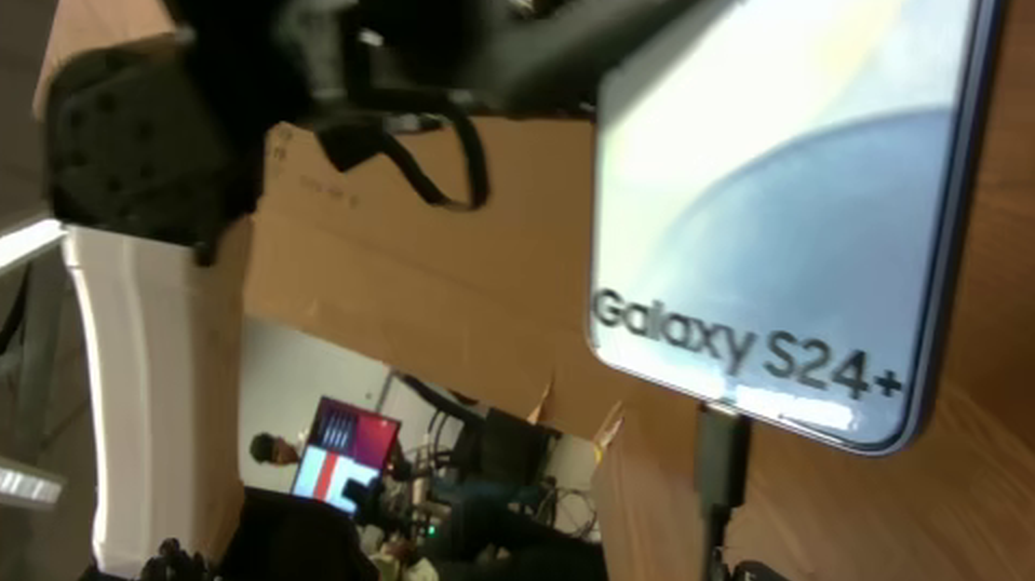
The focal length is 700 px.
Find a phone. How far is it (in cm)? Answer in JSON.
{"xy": [791, 113], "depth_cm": 11.8}
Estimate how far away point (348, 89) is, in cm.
15.9
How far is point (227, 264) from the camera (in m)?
0.28
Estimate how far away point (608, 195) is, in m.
0.15
